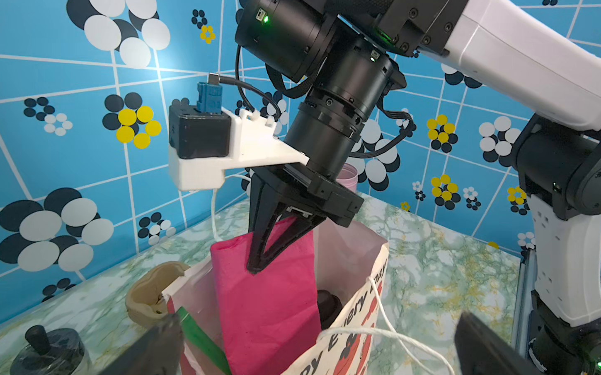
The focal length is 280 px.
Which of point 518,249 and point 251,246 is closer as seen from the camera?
point 251,246

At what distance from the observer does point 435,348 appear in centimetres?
48.7

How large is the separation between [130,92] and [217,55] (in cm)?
21.8

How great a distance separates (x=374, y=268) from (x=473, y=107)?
24.09 inches

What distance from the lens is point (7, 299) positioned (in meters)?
0.550

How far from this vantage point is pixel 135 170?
2.098ft

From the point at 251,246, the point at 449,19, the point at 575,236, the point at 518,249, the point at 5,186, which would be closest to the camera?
the point at 449,19

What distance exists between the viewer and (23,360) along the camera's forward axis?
0.366 m

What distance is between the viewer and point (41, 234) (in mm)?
555

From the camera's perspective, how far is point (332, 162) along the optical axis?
0.733ft

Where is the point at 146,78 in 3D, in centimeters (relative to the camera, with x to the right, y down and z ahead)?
(-32.1, -21.6, 58.8)

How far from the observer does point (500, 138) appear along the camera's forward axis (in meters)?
0.667

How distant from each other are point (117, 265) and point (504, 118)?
0.963 m

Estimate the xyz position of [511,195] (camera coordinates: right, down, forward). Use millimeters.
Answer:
(545, 19, 689)

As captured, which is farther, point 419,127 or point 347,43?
point 419,127

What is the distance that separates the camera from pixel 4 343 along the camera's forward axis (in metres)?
0.503

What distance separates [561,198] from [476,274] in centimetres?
39.7

